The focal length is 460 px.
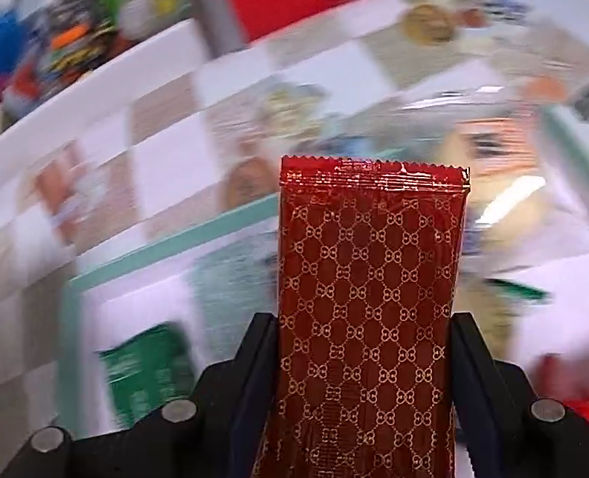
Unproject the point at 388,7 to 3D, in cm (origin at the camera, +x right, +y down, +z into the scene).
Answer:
(6.9, -17.9, 31.8)

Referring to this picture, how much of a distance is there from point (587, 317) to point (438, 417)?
0.12m

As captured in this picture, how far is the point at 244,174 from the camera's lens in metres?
0.29

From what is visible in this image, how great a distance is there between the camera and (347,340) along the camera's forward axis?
117 millimetres

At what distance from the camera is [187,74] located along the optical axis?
1.168ft

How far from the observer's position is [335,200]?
4.97 inches

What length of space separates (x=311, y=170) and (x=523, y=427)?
86mm

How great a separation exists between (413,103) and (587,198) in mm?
124

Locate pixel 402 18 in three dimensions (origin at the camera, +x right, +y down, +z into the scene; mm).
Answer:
(78, -165, 307)

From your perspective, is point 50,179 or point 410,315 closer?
point 410,315

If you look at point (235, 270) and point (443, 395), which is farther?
point (235, 270)

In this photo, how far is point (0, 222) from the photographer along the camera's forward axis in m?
0.34

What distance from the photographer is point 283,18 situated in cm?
40.0

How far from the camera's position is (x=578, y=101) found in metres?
0.22

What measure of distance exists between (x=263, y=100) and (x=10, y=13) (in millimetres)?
443

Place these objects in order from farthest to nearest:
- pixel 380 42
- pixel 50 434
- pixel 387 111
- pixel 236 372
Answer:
pixel 380 42 > pixel 387 111 > pixel 236 372 > pixel 50 434

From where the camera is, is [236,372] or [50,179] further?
[50,179]

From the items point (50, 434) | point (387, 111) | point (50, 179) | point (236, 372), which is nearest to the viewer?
point (50, 434)

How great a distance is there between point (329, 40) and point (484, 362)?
285 mm

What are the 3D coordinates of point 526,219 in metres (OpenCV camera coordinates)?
(0.093, -0.007, 0.168)

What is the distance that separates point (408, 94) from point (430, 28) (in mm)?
68

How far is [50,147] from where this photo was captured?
0.38 meters

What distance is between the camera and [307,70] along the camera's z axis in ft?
1.01
